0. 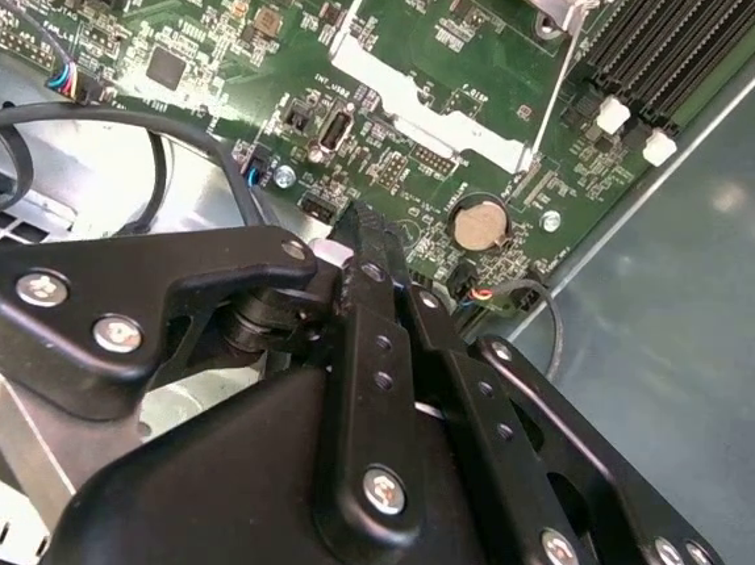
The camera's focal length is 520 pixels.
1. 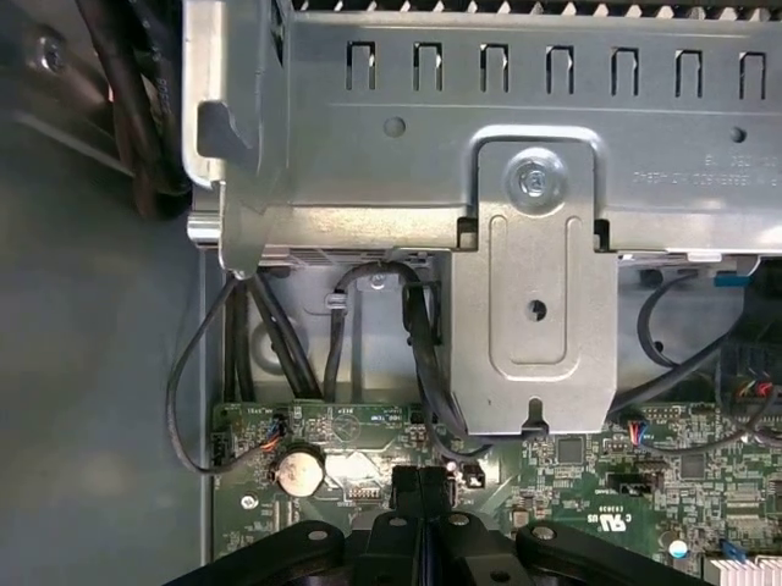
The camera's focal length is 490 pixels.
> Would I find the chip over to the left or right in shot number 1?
right
